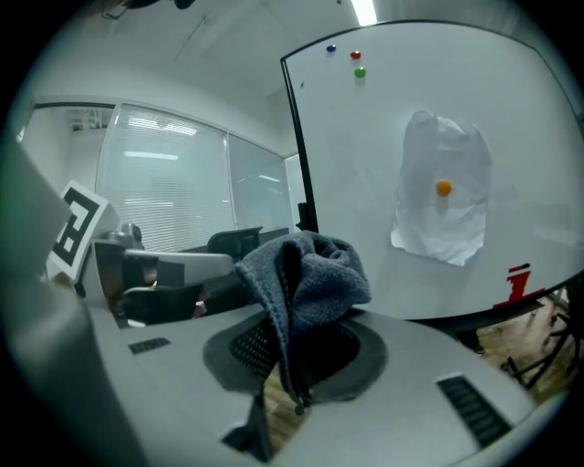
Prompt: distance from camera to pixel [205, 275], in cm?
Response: 11.5cm

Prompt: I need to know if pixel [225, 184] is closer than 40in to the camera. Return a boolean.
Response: false

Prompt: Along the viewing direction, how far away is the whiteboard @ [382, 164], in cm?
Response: 23.3cm

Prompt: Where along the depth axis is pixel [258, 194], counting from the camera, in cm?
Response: 193.5cm

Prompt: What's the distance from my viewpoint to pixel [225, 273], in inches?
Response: 5.2in

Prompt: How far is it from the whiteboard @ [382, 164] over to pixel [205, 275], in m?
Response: 0.336m

